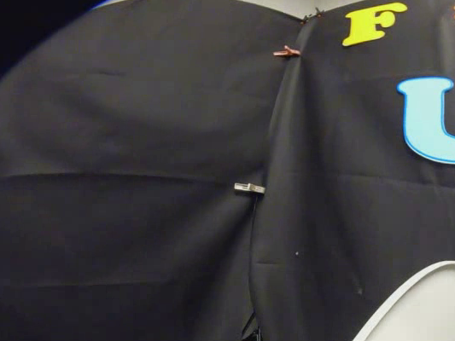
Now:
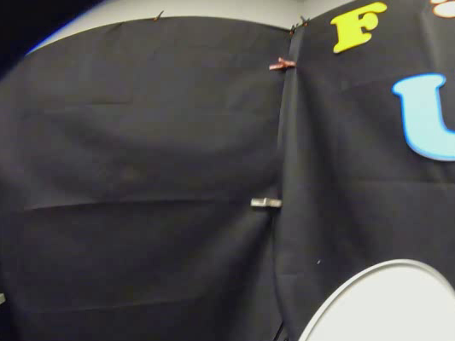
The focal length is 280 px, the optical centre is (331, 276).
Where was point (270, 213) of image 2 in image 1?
[252, 199]
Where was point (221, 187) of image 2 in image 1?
[206, 168]
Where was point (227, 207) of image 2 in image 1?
[210, 189]
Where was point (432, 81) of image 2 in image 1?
[439, 84]
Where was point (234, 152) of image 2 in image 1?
[225, 133]
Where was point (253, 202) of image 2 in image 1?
[236, 186]
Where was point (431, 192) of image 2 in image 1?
[422, 193]
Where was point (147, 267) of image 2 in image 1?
[120, 245]
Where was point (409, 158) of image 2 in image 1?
[404, 158]
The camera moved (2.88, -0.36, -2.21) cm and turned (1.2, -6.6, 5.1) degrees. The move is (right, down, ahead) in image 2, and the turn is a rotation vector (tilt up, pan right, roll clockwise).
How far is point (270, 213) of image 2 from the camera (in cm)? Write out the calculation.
In image 1: (252, 199)
Lens distortion: too large to triangulate
Depth: about 103.1 cm
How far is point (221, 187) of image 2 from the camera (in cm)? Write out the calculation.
In image 1: (206, 168)
Lens distortion: too large to triangulate
Depth: about 85.7 cm
